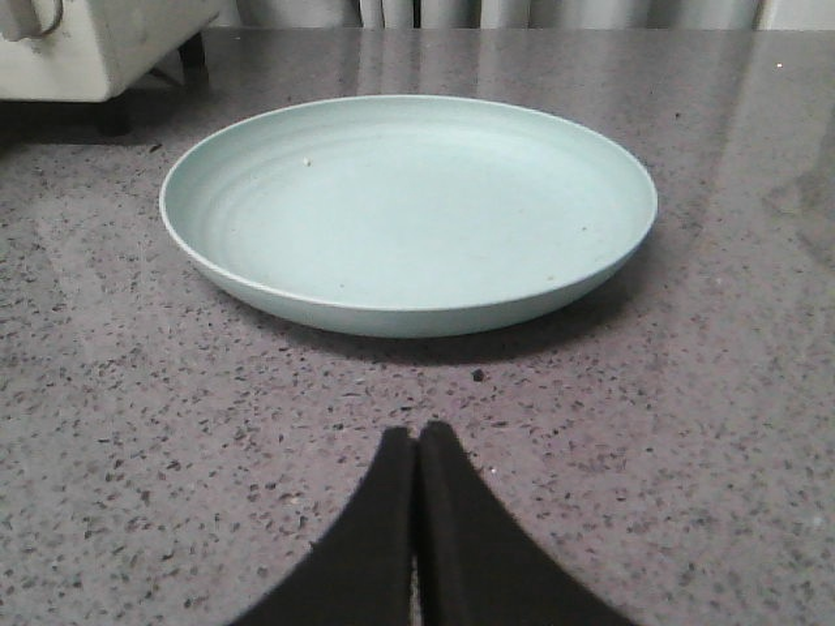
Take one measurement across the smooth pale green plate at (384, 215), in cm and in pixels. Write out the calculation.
Real size: about 18.5 cm
Edges: (163, 216), (654, 216)
Apparent size = 654 - 163 = 491 px
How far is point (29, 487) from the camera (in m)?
0.171
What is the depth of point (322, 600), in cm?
6.5
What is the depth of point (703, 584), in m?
0.152
